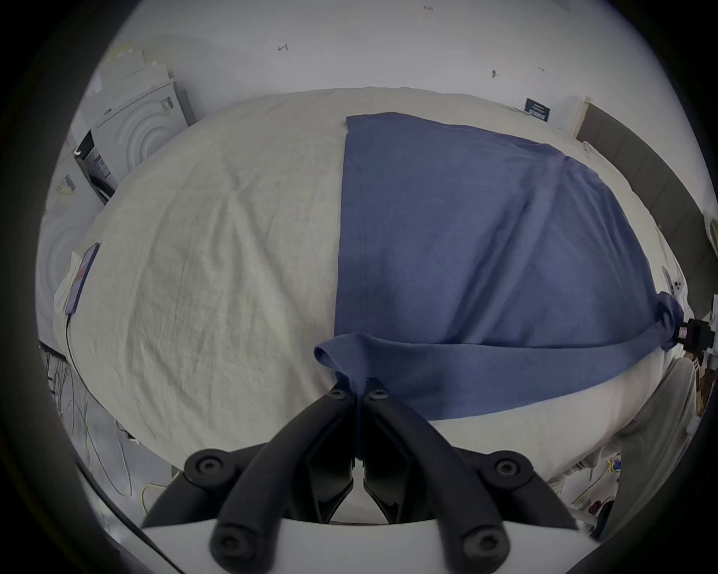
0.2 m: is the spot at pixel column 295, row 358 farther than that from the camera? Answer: No.
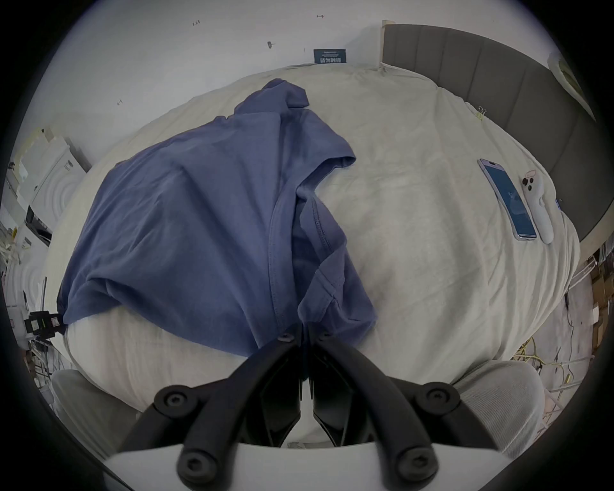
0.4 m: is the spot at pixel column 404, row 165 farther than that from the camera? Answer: No.
